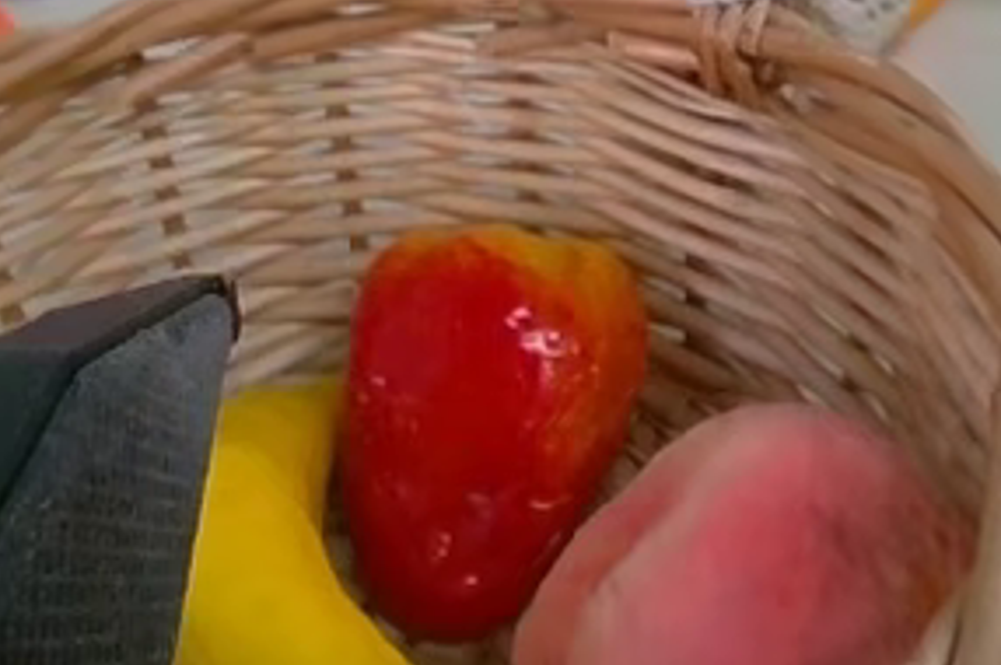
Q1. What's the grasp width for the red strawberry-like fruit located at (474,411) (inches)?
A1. 1.8 in

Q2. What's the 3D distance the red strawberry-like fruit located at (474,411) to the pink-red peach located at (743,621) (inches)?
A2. 2.7 in

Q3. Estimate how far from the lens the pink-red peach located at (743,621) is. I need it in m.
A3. 0.171 m

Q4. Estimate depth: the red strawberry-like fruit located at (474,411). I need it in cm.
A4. 22.4 cm

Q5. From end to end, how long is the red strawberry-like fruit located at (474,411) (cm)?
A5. 6.8 cm

